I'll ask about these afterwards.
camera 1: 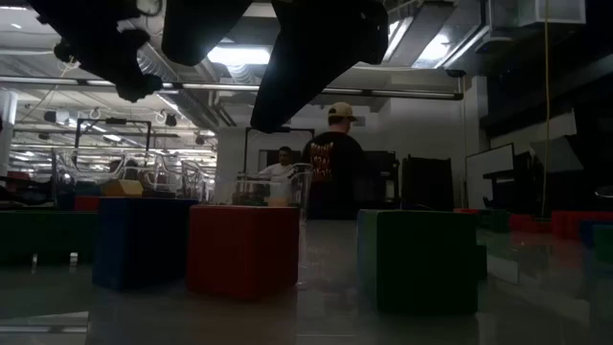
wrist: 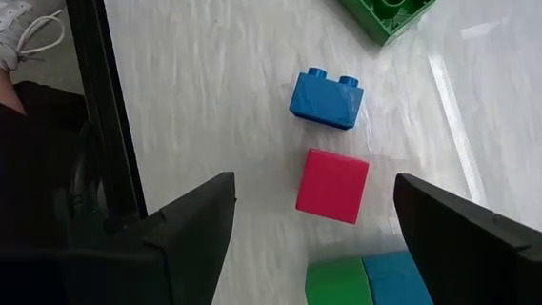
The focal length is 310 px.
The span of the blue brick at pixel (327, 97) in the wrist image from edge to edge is 2.1 cm.
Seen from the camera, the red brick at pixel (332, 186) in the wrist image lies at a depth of 14.5 cm.
